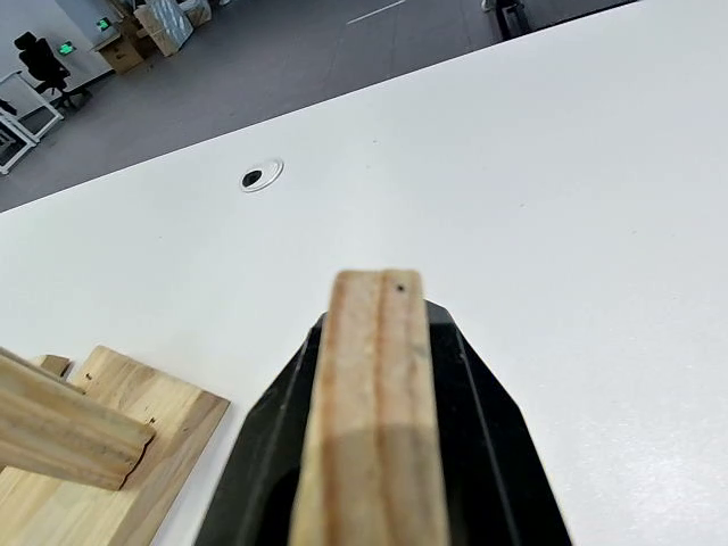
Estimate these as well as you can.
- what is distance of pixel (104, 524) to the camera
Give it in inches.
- 7.5 in
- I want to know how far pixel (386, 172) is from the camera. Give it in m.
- 0.341 m
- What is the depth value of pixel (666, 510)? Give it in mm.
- 148 mm
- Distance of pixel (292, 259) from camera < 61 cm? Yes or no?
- yes
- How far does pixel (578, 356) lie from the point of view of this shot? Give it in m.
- 0.193 m
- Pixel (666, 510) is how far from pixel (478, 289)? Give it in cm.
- 14.2 cm
